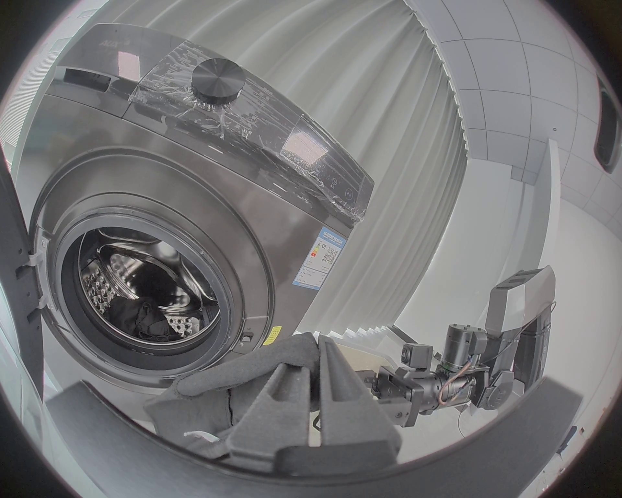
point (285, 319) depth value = 30.4 cm
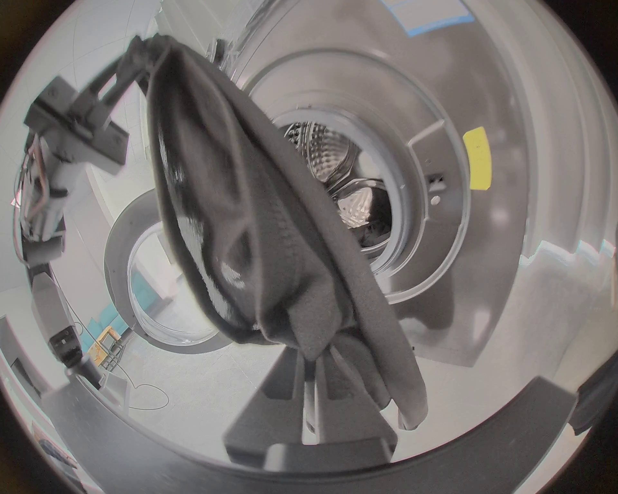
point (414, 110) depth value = 11.2 cm
